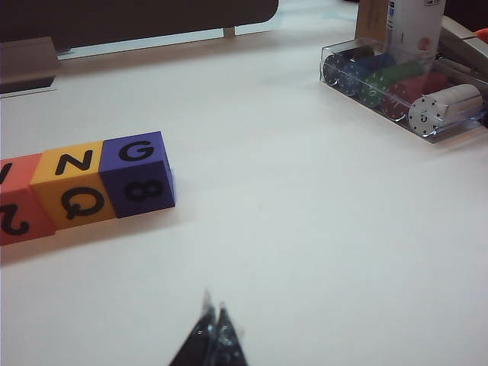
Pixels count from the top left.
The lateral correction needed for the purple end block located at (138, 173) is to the left.
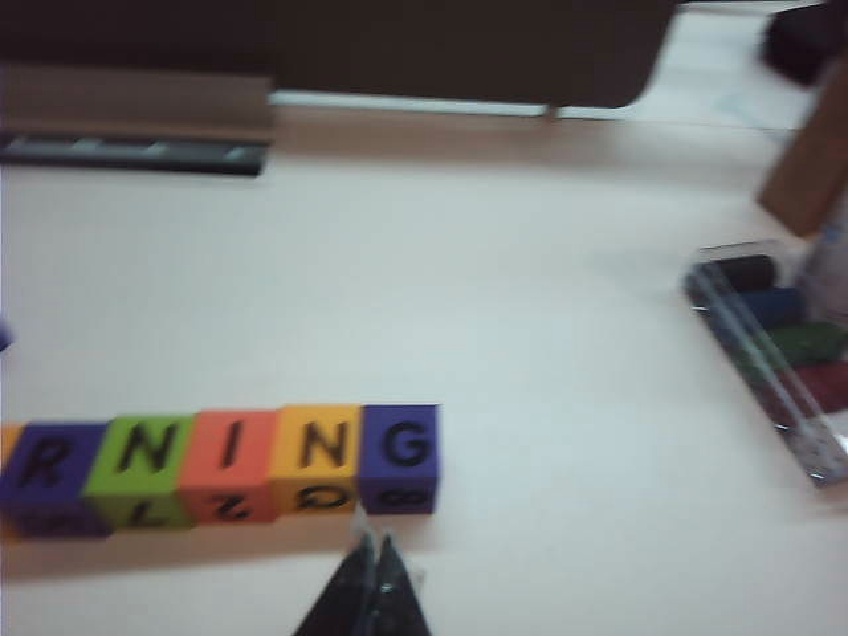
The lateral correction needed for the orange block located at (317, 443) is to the left.
